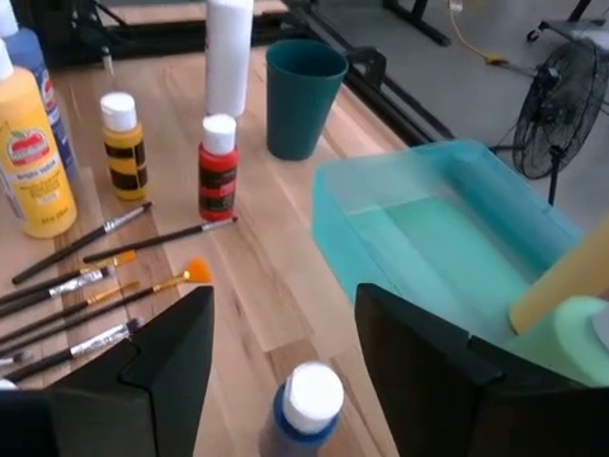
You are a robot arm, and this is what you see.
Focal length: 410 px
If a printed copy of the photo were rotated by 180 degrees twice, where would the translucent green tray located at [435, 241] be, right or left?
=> Right
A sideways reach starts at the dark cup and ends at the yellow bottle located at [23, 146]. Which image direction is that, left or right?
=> Left
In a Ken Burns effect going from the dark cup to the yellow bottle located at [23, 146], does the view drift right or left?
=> Left
